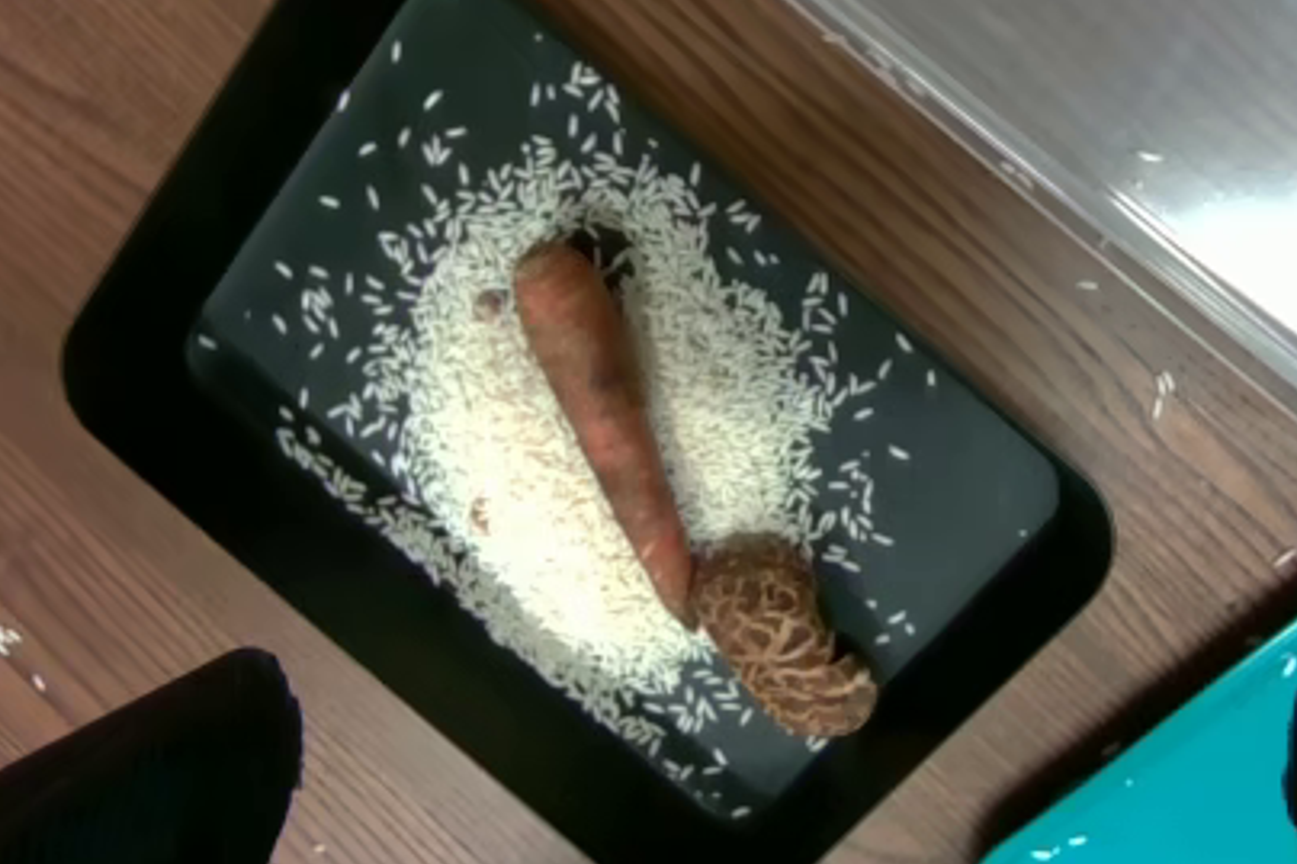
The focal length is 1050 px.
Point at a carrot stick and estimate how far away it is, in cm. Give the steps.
Location: (576, 326)
Edges: (537, 252), (692, 563)
Size in pixels = √((692 - 537)² + (563 - 252)²) = 347 px
True size ≈ 10.4 cm
Distance from the camera = focal length · true size / size in pixels = 1050 · 10.4 / 347 = 31.5 cm
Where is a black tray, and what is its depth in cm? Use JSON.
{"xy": [184, 364], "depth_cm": 34.6}
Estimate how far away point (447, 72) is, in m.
0.312
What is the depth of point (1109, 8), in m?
0.282
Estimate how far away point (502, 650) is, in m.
0.348
